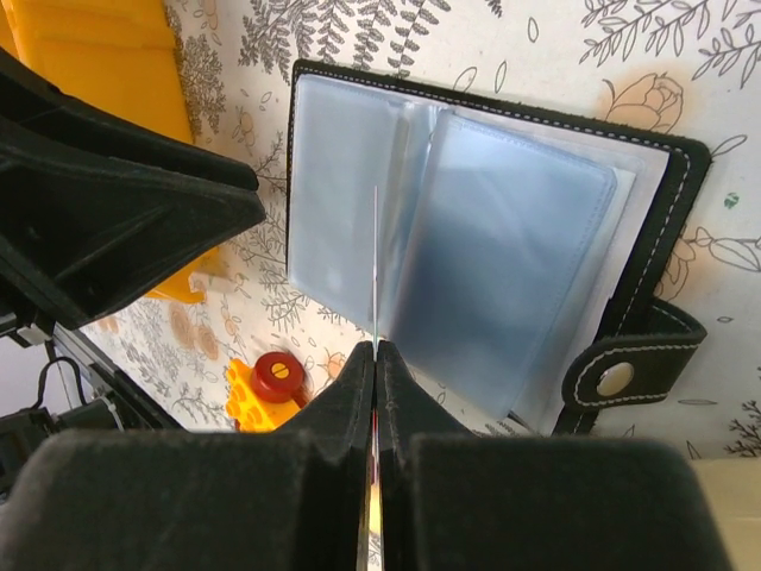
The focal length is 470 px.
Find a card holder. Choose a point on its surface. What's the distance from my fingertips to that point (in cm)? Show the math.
Where the fingertips would meet: at (376, 352), depth ≈ 14.9 cm
Card holder: at (508, 339), depth ≈ 15.5 cm
Ahead = object depth − fingertip depth = 15.5 − 14.9 = 0.6 cm
Right of the fingertips ≈ 4.4 cm
Down from the fingertips ≈ -0.3 cm
Total distance = √(ahead² + right² + down²) = √(0.6² + 4.4² + (-0.3)²) = 4.5 cm
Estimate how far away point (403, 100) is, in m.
0.160
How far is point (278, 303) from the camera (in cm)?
26.2
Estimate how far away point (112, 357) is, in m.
0.525
